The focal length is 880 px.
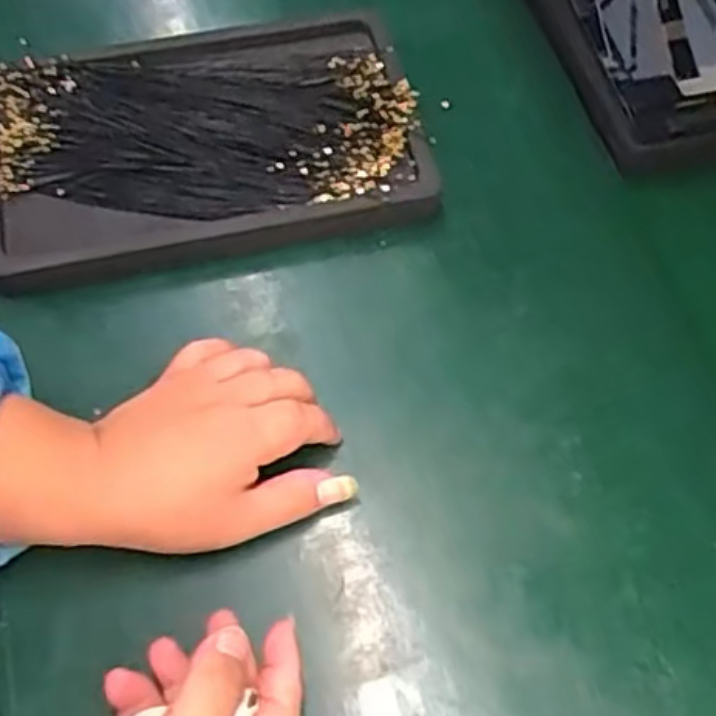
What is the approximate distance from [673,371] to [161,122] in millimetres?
315

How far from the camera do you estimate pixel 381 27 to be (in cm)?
54.4

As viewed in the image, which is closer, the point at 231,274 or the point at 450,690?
the point at 450,690

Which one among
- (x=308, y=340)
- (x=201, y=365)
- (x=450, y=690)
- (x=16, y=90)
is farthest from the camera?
(x=16, y=90)

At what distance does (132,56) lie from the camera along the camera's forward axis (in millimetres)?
534

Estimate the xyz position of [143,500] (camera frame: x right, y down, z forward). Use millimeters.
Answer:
(-91, 60, 379)

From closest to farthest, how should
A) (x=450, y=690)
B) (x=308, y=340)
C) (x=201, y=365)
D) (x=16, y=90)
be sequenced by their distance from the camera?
(x=450, y=690), (x=201, y=365), (x=308, y=340), (x=16, y=90)

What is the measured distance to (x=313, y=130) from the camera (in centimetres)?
50.2

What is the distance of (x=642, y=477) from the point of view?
1.393 feet

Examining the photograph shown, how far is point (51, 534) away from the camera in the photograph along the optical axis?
0.38 m

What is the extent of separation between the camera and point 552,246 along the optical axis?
485 mm

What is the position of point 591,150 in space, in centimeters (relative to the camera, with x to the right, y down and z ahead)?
(13.6, -12.1, 51.0)

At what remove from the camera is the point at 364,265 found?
0.48 m

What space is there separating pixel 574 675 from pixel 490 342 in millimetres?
165

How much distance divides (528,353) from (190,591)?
20.3 centimetres

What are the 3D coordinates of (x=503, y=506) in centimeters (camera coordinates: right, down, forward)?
(6.9, 7.1, 42.2)

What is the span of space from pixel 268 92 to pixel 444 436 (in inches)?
9.19

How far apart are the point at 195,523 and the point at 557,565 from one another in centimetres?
16.5

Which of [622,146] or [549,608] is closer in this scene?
[549,608]

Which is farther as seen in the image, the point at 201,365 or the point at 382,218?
the point at 382,218

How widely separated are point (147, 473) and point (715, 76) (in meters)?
0.39

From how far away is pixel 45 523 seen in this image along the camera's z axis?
0.38 meters

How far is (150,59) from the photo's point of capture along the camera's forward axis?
0.53 m
